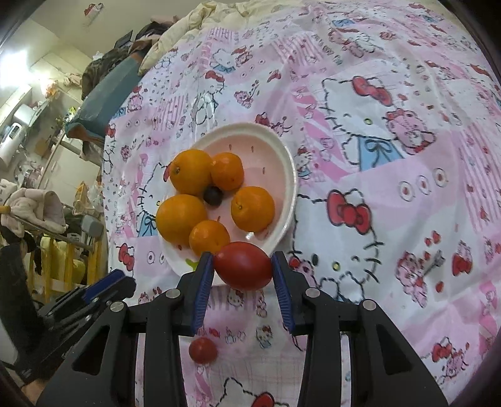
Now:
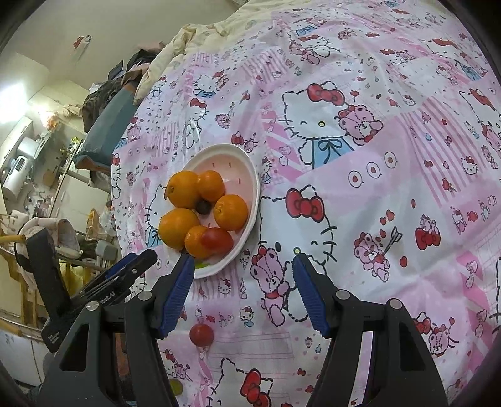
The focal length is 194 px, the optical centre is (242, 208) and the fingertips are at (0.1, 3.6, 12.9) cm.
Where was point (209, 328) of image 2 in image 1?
[212, 343]
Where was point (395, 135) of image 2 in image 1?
[447, 152]
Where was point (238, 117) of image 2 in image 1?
[265, 96]
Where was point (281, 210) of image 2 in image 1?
[320, 215]
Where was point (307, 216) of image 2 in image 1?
[350, 225]
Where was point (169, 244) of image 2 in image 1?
[166, 236]
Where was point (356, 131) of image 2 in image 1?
[406, 137]
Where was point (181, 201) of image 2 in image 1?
[187, 186]
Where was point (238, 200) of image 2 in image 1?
[265, 196]
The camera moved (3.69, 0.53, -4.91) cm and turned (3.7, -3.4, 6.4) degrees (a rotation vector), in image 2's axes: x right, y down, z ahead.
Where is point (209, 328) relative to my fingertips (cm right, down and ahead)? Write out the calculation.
In image 1: (212, 343)
Lens distortion: too large to triangulate
Depth ≈ 20.9 cm
Right of the camera ≈ -4.2 cm
Down from the camera ≈ 15.3 cm
Offset = (right, down, depth) - fingertips = (-4.2, 15.3, 20.9) - (0.1, 3.6, 12.9) = (-4.3, 11.7, 8.0) cm
Between the fingers? no
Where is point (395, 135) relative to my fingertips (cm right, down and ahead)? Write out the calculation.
In image 1: (447, 152)
Lens distortion: too large to triangulate
Depth ≈ 13.8 cm
Right of the camera ≈ 15.3 cm
Down from the camera ≈ -7.3 cm
Offset = (right, down, depth) - fingertips = (15.3, -7.3, 13.8) - (0.1, 3.6, 12.9) = (15.2, -10.9, 0.9) cm
Between the fingers? no
